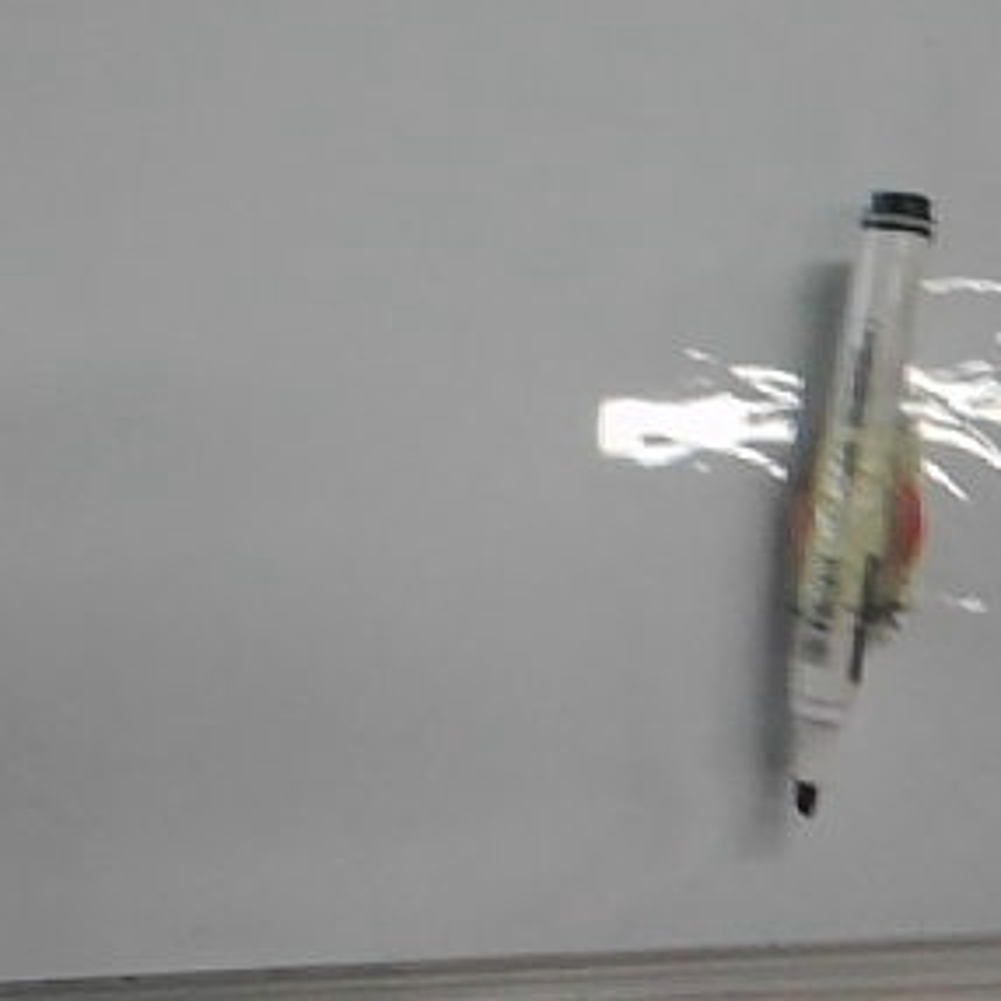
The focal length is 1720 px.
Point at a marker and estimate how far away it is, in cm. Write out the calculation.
Location: (859, 505)
Edges: (850, 703), (874, 196)
Size in the image = sqrt((874 - 850)^2 + (703 - 196)^2) = 508 px
True size ≈ 10.9 cm
Distance = focal length * true size / size in the image = 1720 * 10.9 / 508 = 36.9 cm
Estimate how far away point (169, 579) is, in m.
0.389
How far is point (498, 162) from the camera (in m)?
0.399
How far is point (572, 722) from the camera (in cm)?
38.8
